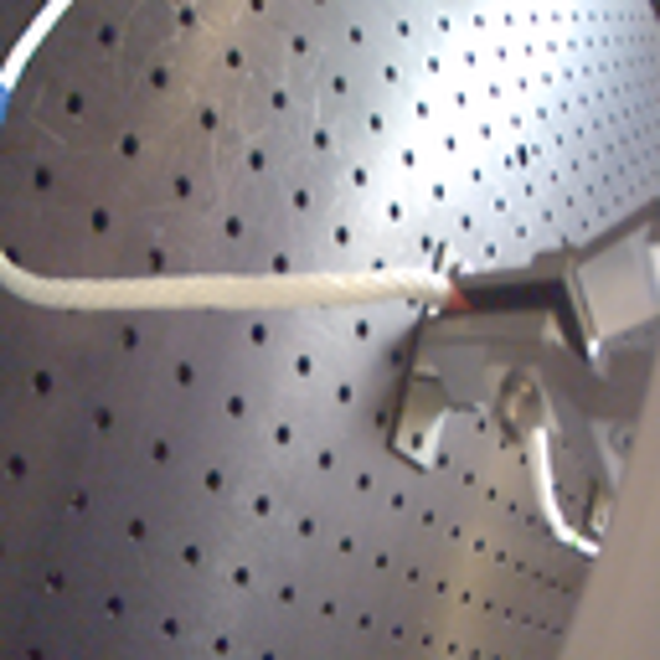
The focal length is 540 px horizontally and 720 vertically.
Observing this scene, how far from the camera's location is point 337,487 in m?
0.248

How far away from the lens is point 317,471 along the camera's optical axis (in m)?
0.241

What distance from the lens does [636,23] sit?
0.478 meters

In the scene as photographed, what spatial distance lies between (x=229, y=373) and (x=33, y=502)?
8.6 cm

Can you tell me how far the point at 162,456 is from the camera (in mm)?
206

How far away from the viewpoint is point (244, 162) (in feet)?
0.719

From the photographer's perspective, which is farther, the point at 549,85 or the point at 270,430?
the point at 549,85

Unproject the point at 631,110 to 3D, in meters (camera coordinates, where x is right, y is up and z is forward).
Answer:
(0.286, 0.162, 0.454)

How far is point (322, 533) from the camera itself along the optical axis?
24.3 centimetres

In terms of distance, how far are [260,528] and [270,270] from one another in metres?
0.083

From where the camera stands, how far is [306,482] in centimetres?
23.8

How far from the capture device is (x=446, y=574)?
0.962 ft

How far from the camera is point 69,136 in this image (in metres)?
0.176

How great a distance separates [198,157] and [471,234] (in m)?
0.165

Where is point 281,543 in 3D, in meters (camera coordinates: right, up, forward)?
(-0.024, -0.069, 0.230)

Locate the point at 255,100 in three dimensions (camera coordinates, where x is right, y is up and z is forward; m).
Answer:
(-0.034, 0.075, 0.222)

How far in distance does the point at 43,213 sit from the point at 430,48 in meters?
0.213

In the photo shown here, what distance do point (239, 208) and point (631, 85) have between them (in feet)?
1.424

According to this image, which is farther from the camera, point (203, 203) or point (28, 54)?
point (203, 203)

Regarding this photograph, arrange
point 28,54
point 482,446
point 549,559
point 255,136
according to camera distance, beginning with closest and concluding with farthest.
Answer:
point 28,54 < point 255,136 < point 482,446 < point 549,559

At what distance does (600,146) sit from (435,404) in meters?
0.259

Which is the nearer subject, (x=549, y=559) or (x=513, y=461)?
(x=513, y=461)

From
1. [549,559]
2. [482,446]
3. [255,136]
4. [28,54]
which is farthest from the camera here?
[549,559]
